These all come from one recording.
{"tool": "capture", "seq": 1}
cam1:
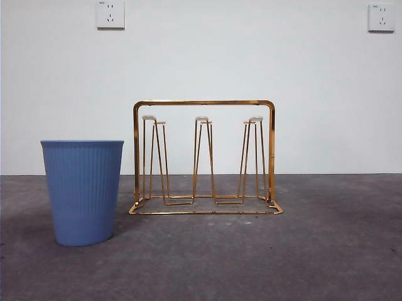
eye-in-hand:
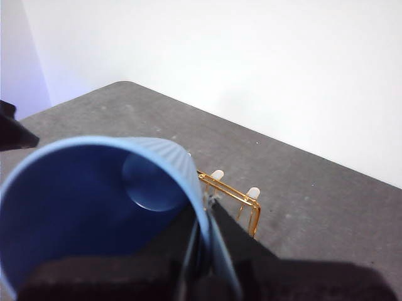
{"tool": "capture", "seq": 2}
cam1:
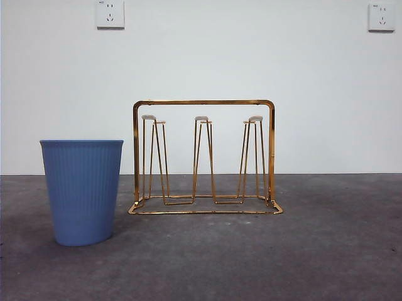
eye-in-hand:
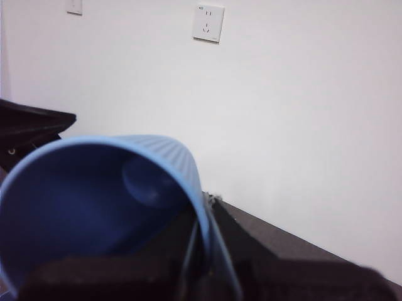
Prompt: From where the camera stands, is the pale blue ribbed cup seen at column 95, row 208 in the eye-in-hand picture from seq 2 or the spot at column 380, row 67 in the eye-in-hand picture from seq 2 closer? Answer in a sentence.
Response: The pale blue ribbed cup seen at column 95, row 208 in the eye-in-hand picture from seq 2 is closer.

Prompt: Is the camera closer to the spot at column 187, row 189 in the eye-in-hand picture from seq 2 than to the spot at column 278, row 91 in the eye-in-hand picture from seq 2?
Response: Yes

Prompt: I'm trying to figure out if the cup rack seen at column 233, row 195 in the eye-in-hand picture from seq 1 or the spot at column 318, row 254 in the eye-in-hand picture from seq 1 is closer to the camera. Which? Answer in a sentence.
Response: The cup rack seen at column 233, row 195 in the eye-in-hand picture from seq 1 is the nearer one.

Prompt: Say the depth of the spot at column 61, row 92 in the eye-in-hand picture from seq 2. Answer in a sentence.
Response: That's 114 centimetres.

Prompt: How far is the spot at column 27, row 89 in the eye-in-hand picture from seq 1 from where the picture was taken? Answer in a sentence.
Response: It's roughly 129 centimetres from the lens.

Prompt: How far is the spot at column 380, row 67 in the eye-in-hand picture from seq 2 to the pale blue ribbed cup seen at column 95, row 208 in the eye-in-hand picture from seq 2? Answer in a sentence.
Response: My estimate is 66 centimetres.

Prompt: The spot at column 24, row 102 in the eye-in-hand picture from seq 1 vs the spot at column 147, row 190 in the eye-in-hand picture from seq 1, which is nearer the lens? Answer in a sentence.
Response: It looks like the spot at column 147, row 190 in the eye-in-hand picture from seq 1 is nearer.

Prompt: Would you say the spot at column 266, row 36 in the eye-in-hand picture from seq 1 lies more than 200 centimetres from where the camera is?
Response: No

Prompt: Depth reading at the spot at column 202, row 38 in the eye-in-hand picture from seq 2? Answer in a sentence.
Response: It's 78 centimetres away.

